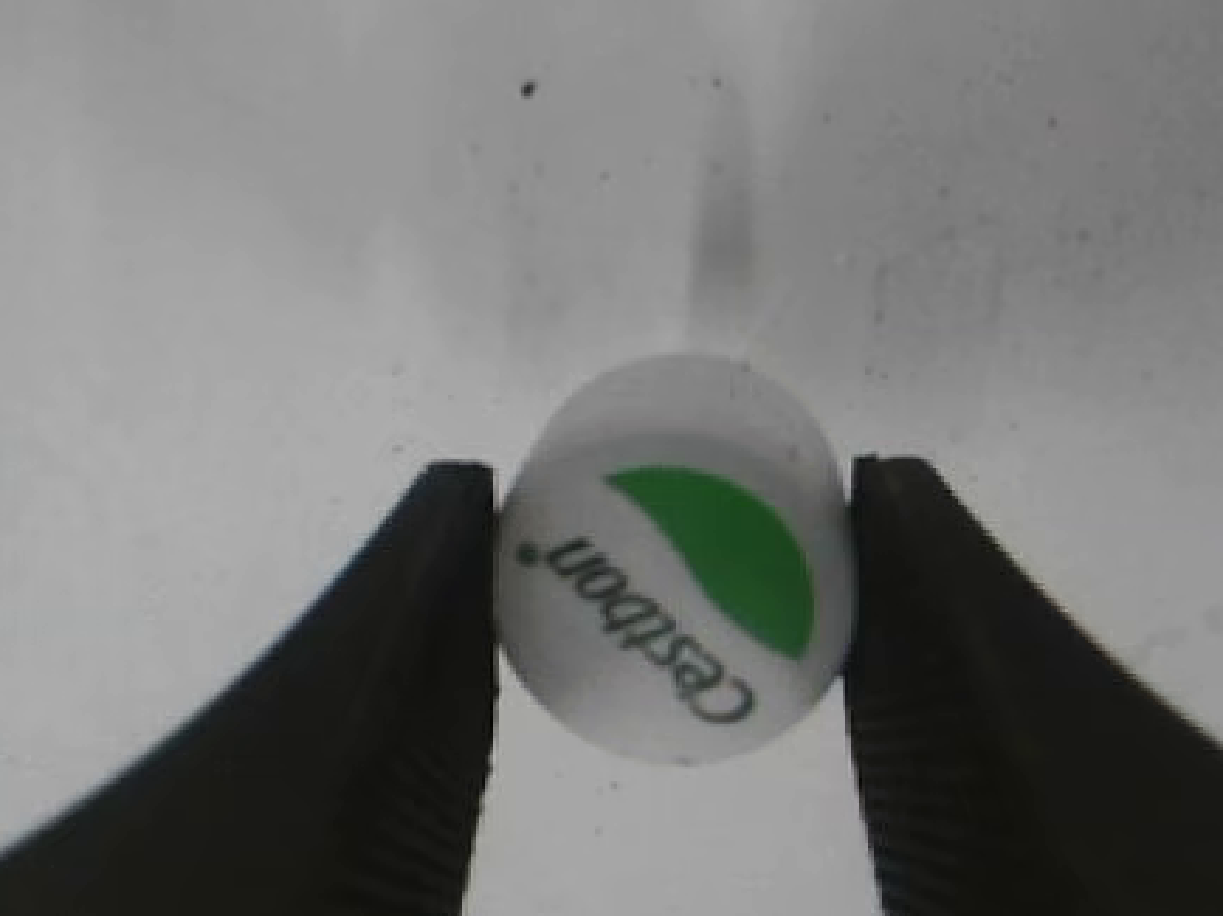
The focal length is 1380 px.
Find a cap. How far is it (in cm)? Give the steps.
Pixel: (680, 596)
Edges: (667, 761), (685, 356)
Span in pixels = √((685 − 667)² + (761 − 356)²) = 405 px
True span ≈ 3.4 cm
Depth = focal length × true span ÷ span in pixels = 1380 × 3.4 ÷ 405 = 11.6 cm
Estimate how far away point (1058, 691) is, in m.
0.082
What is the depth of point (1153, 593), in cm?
15.3
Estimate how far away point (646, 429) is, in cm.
11.1
